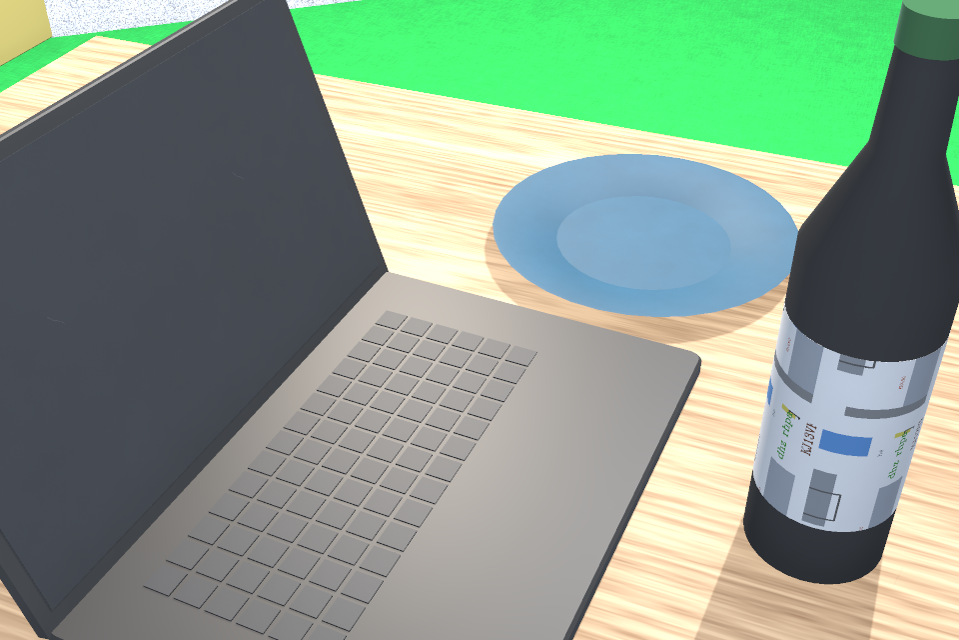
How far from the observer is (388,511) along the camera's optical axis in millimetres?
627

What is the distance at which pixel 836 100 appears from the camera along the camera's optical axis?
2840 millimetres

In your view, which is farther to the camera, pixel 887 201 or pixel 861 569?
pixel 861 569

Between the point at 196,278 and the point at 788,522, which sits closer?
the point at 788,522

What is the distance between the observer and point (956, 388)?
728 millimetres

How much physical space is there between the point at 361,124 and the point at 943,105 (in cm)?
64.4

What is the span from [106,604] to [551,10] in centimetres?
296.6

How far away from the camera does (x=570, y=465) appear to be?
65.6 cm

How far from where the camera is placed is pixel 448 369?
726 millimetres

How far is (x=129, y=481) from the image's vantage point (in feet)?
1.992

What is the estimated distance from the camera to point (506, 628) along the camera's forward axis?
1.850ft

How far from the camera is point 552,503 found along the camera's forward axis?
63.2cm

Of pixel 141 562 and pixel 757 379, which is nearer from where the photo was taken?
pixel 141 562

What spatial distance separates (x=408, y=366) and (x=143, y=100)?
0.753 feet

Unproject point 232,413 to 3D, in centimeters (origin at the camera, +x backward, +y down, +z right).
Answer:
(-67.6, 5.5, -14.7)

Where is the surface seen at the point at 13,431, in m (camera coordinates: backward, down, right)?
(-0.546, 0.053, -0.223)

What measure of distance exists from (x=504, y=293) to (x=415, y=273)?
70 mm

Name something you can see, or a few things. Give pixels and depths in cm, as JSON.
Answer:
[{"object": "laptop", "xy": [283, 382], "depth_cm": 71.7}, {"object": "plate", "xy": [645, 235], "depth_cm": 86.9}]
